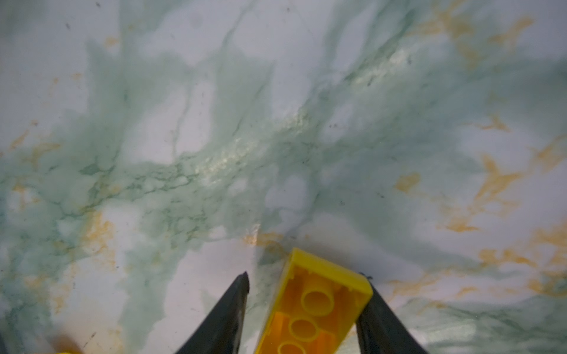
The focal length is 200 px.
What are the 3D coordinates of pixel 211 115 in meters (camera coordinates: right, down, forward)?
(-0.037, -0.023, 0.085)

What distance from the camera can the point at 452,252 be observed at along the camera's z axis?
0.088 metres

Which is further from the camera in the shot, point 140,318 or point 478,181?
point 140,318

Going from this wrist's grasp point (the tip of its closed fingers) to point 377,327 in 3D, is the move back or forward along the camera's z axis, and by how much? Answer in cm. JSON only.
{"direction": "back", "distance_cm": 2.7}

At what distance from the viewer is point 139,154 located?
3.75 inches

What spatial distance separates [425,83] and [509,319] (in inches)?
4.47

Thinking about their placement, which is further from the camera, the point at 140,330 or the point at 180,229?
the point at 140,330

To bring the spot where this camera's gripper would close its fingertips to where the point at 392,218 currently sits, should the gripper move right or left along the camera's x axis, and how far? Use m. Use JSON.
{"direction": "right", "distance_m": 0.042}

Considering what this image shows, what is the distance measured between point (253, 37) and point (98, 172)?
10.2 cm

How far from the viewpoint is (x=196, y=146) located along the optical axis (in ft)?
0.295

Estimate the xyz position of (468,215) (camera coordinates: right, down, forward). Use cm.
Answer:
(7.0, 1.7, 8.2)

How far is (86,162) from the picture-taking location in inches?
3.98

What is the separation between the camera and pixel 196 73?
0.262ft

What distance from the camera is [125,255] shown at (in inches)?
4.64

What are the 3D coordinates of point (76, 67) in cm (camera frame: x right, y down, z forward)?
(-9.7, -4.3, 8.6)

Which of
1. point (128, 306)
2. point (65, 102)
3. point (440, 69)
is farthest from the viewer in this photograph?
point (128, 306)

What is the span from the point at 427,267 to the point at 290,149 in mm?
81

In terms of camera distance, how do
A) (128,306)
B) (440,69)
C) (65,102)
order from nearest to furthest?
1. (440,69)
2. (65,102)
3. (128,306)

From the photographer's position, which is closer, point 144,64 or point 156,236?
point 144,64

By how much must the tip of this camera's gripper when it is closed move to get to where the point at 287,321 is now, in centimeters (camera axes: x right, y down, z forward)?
(-0.4, 1.0, -0.9)

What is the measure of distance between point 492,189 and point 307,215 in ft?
0.242

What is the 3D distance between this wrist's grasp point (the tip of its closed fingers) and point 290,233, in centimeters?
2.3

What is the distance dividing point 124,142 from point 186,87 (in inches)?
1.71

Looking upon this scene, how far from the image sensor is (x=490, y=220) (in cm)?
8.2

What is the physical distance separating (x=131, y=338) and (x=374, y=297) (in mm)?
177

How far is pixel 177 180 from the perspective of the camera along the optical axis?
9.7cm

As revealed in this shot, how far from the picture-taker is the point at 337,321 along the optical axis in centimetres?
8.1
